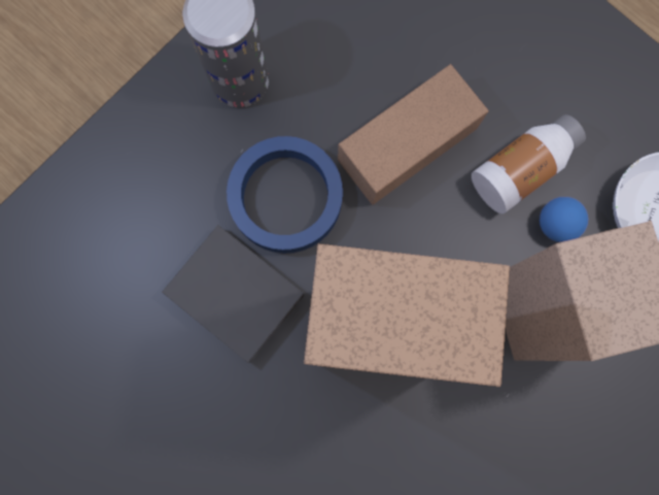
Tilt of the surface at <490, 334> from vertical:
90°
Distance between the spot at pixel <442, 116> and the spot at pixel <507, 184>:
7.9 centimetres
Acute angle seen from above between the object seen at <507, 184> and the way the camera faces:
52°
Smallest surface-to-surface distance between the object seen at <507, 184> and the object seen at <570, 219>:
1.5 centimetres
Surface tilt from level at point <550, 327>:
90°
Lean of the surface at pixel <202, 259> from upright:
90°
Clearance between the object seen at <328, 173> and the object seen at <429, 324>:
3.7 centimetres
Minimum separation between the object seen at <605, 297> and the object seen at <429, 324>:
5.0 centimetres
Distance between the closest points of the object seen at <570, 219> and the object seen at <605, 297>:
1.2 centimetres
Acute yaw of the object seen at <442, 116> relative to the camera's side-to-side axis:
37°
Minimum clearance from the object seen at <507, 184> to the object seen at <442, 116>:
3.1 centimetres
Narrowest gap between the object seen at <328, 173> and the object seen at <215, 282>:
0.8 centimetres
